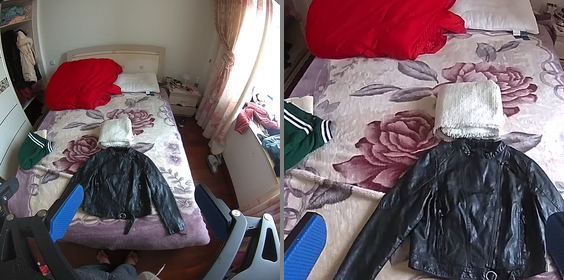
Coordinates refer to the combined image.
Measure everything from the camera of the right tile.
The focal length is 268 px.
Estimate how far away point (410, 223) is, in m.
0.763
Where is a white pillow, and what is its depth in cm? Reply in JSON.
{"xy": [497, 16], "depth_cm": 153.8}
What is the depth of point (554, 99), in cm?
117.3
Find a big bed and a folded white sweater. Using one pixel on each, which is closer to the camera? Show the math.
Big bed: pixel (354, 84), depth: about 122.4 cm
Folded white sweater: pixel (469, 109), depth: about 100.5 cm
Depths: 100.5 < 122.4
Closer to the camera: folded white sweater
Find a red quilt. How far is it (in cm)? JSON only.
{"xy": [385, 6], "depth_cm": 132.7}
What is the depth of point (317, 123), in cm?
101.9
